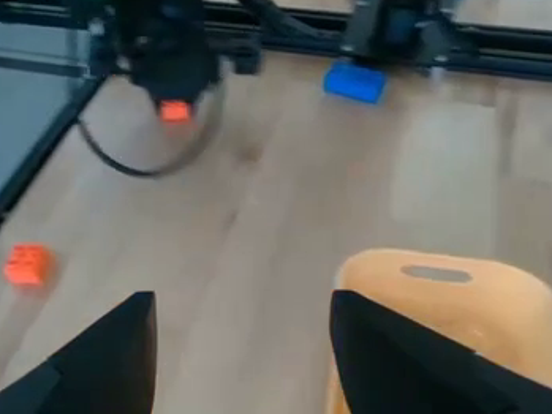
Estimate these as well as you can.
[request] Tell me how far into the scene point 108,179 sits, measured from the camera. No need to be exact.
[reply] 56 centimetres
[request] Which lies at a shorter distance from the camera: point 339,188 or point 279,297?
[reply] point 279,297
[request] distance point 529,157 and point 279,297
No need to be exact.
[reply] 31 centimetres
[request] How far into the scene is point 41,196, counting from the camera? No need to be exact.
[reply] 54 centimetres
